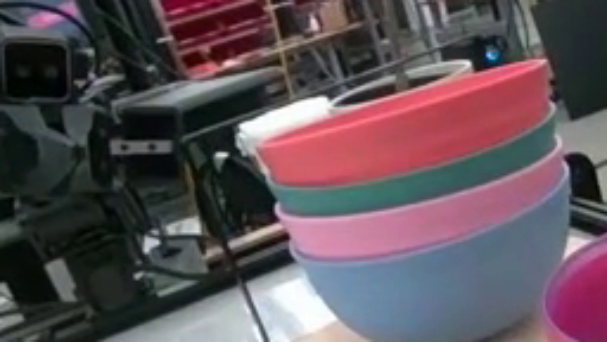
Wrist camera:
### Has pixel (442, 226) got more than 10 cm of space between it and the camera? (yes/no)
Yes

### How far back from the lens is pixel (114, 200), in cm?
Approx. 73.7 cm

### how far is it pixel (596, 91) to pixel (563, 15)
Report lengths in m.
Approx. 0.494 m

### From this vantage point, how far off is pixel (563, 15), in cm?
Approx. 444.4 cm

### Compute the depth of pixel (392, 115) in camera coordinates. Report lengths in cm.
Approx. 32.1 cm

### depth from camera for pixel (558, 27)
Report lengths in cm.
Approx. 445.1 cm

